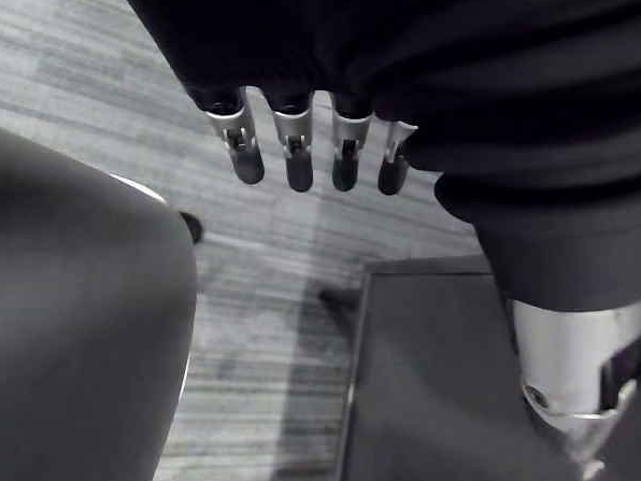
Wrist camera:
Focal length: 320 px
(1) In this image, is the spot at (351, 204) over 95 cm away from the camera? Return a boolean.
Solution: false
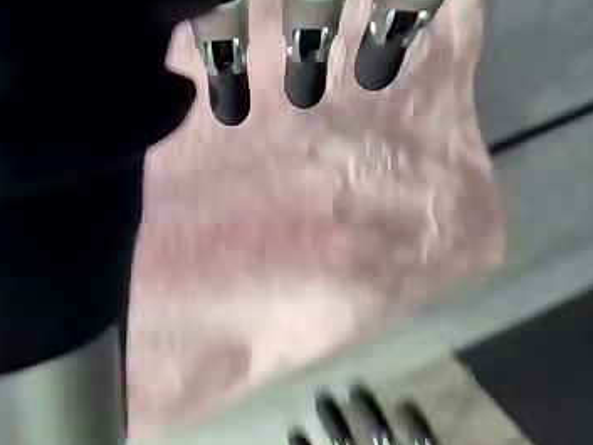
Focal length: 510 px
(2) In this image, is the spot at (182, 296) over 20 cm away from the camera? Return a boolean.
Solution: true
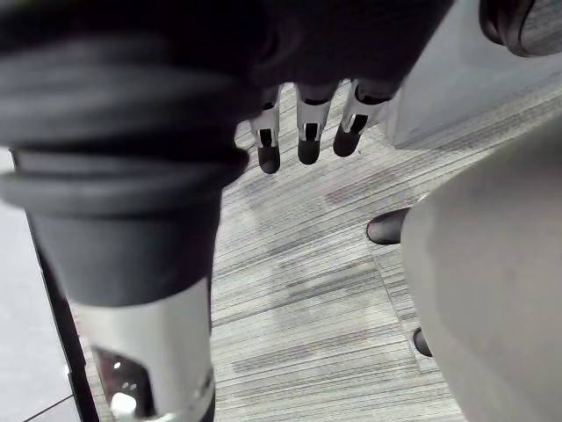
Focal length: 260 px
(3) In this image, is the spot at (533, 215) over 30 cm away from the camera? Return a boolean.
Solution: false
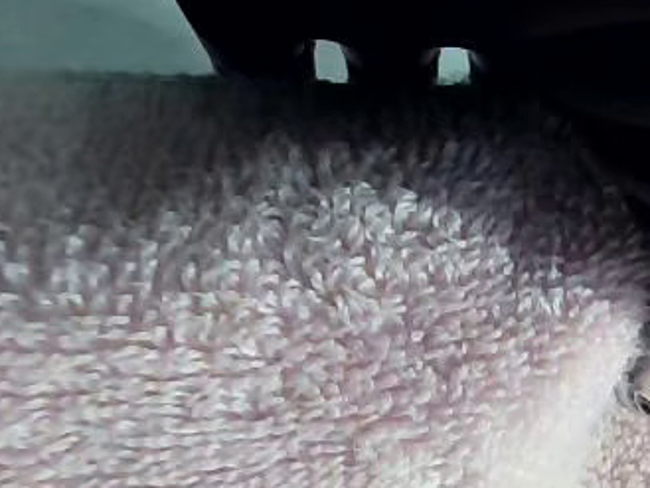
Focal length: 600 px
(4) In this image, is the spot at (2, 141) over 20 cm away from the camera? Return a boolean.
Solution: false
